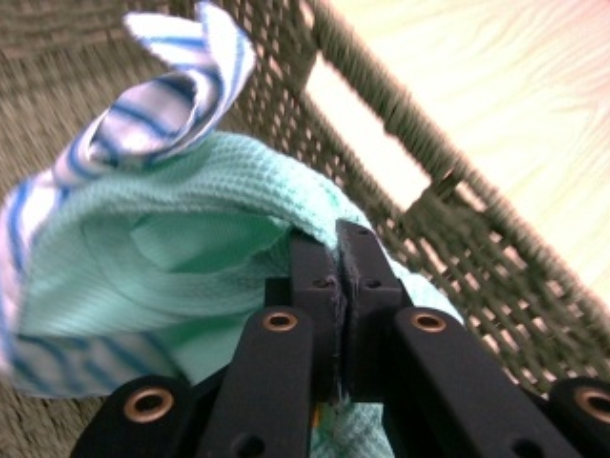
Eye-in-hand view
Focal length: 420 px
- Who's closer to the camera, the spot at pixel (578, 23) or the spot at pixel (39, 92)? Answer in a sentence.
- The spot at pixel (39, 92) is in front.
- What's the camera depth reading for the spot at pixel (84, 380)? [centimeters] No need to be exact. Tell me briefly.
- Maybe 14 cm.
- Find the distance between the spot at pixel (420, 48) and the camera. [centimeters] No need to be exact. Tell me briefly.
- About 38 cm.
